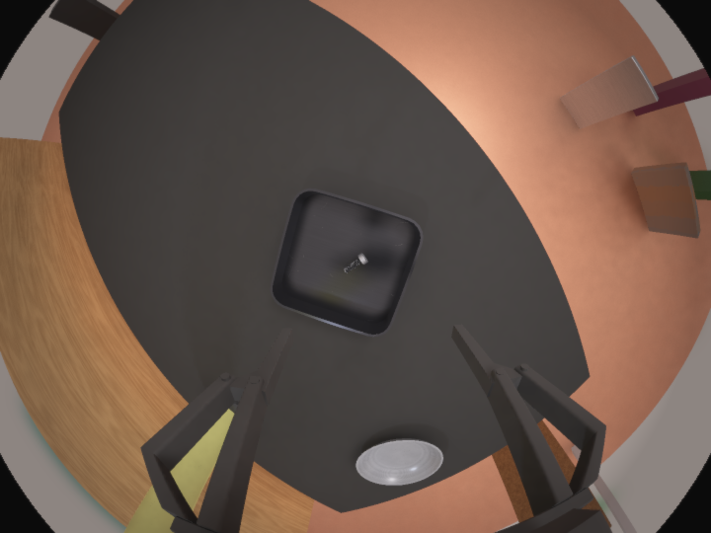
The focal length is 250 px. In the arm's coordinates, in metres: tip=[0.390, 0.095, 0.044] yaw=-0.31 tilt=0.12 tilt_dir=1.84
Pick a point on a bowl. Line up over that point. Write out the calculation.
Bowl: at (399, 461)
Spot straight below the gripper: (374, 285)
Error right in the image ≈ 0.050 m
Error up in the image ≈ -0.299 m
Image right, in the arm's axes = (cos(yaw), sin(yaw)) = (cos(-0.31), sin(-0.31)) = (0.952, -0.305)
Image up, in the arm's axes = (-sin(yaw), cos(yaw)) = (0.305, 0.952)
Move = error right * image right + error up * image up = 0.050 * (0.952, -0.305) + (-0.299) * (0.305, 0.952) = (-0.044, -0.300) m
Target = tip + move = (0.390, 0.095) + (-0.044, -0.300) = (0.346, -0.205) m
Distance to move = sqrt((-0.044)^2 + (-0.300)^2) = 0.303 m
Lined up already (within 0.02 m)? 0.303 >= 0.02, so no
